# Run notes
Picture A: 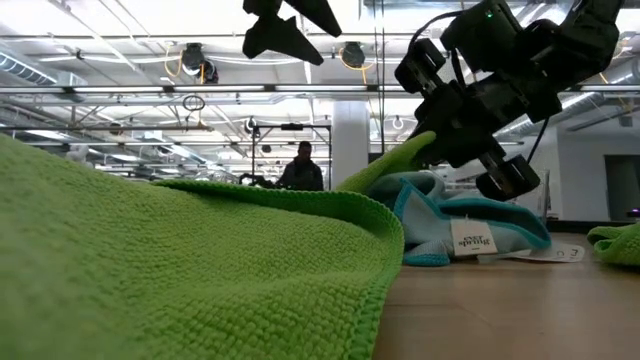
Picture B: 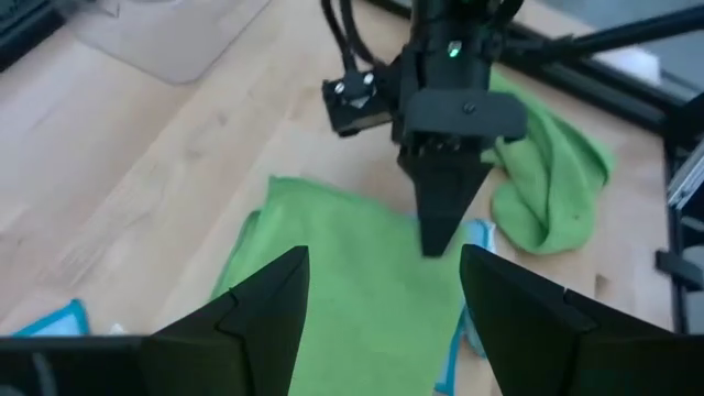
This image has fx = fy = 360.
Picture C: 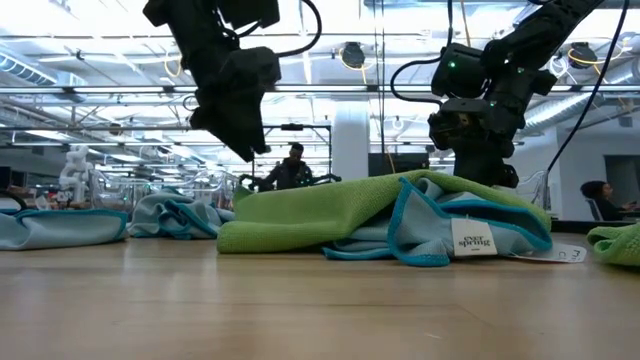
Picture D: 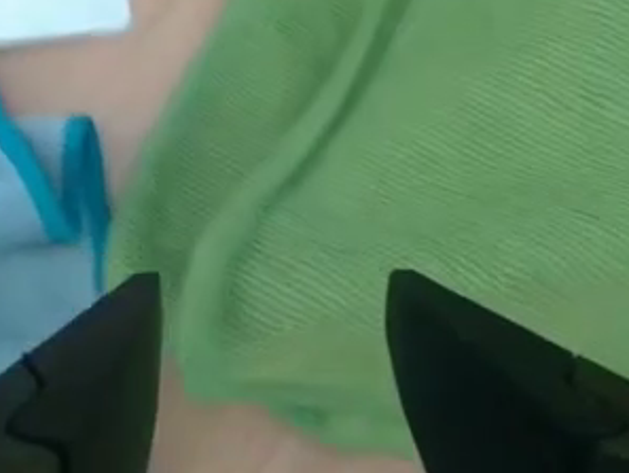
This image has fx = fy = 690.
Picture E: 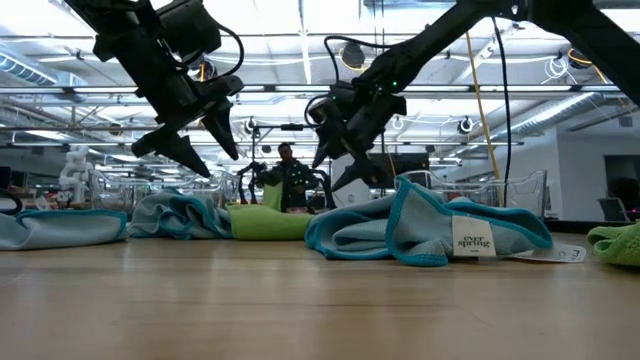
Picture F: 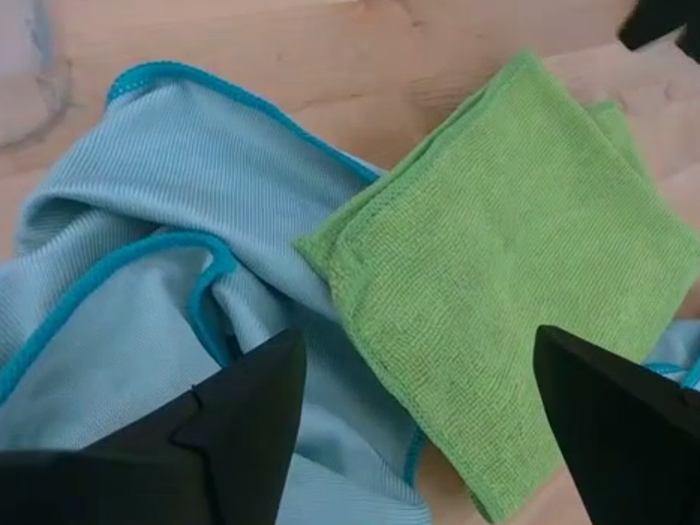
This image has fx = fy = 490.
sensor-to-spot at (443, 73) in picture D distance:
19.5 cm
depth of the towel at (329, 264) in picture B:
28.6 cm
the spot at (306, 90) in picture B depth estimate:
40.6 cm
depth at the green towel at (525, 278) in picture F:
21.2 cm
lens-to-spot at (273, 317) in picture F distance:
15.7 cm
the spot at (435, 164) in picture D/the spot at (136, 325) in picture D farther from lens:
the spot at (435, 164) in picture D
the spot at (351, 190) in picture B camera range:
36.3 cm
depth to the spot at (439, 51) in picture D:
19.6 cm
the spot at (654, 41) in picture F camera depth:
19.8 cm
